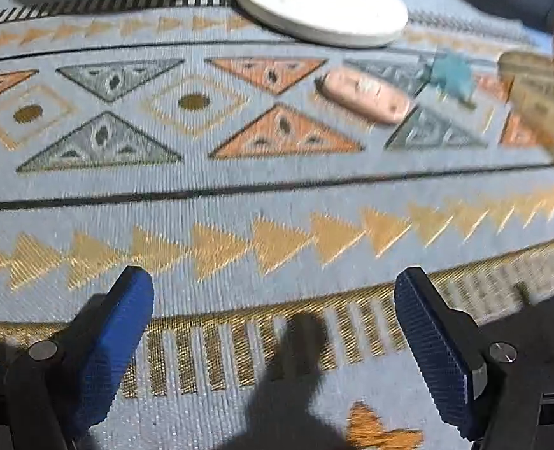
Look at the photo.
The point at (532,120) lies at roughly 272mm from the camera.
The camera's distance to the point at (365,154) comes out to 210mm.
Along the camera's viewing axis, the point at (297,416) is 131mm out.
The distance between the lens and the point at (414,27) is 322mm.
The scene depth at the point at (405,172) is 208mm.
The range from the camera to the point at (419,225) is 189mm.
